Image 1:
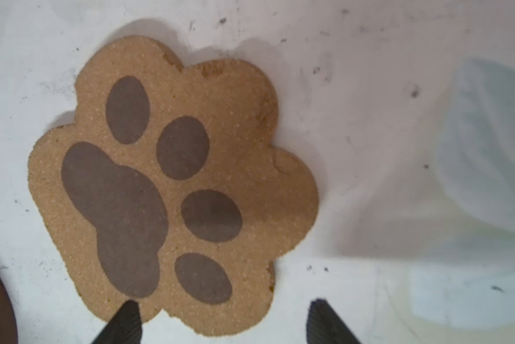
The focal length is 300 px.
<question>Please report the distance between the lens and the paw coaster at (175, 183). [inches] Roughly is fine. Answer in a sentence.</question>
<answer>From the viewpoint of this photo, the paw coaster at (175, 183) is 5 in away.</answer>
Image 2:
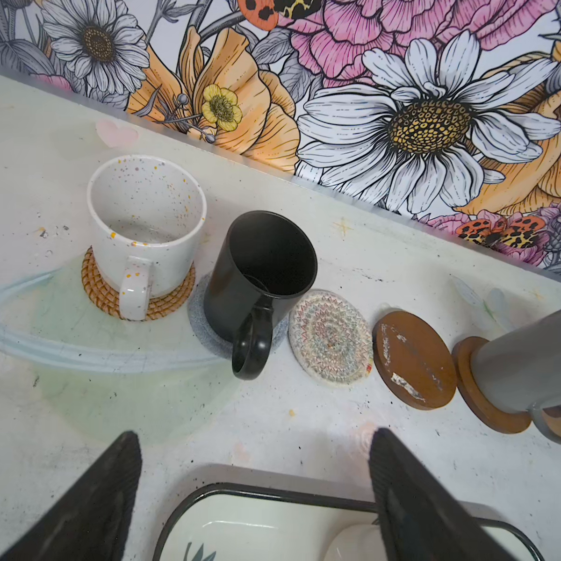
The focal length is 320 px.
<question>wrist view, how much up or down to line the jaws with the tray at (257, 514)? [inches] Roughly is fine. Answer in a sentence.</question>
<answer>To line the gripper up with the tray at (257, 514) in its own frame, it must move 7 in down.</answer>
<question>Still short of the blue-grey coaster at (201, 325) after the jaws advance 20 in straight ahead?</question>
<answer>no</answer>
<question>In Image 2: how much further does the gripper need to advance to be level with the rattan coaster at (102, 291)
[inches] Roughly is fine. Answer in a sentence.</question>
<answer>Depth-wise, along the approach, the rattan coaster at (102, 291) lies in front of the fingers by 8 in.</answer>
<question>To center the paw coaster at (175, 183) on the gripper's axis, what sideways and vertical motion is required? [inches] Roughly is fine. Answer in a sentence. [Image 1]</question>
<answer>Aligning the claw with the paw coaster at (175, 183) in the gripper frame takes 1 in left and 1 in up.</answer>
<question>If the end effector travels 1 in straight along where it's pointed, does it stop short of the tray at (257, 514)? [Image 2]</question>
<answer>yes</answer>
